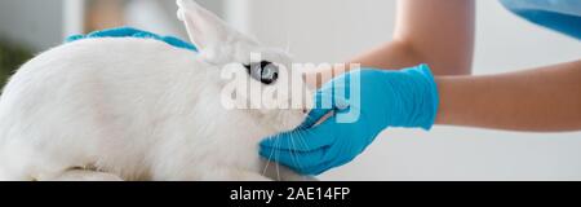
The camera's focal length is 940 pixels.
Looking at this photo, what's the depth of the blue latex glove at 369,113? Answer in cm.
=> 96.8
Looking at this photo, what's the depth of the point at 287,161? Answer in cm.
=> 91.1
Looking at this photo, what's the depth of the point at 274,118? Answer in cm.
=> 87.7
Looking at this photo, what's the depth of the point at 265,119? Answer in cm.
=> 88.0
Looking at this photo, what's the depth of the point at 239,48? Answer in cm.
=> 87.4
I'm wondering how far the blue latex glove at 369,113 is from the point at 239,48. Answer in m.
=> 0.171
